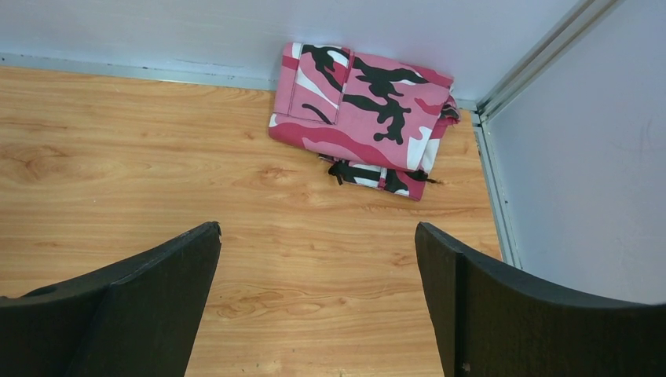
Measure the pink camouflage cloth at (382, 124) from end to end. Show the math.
True span: about 25.5 cm
Endpoints: (276, 99), (440, 139)
Span in pixels = sqrt((440 - 276)^2 + (139 - 99)^2) = 169 px
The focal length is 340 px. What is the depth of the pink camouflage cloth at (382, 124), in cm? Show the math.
Depth = focal length * true span / span in pixels = 340 * 25.5 / 169 = 51.3 cm
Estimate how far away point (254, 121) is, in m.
0.53
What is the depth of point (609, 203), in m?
0.44
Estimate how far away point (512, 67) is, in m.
0.58
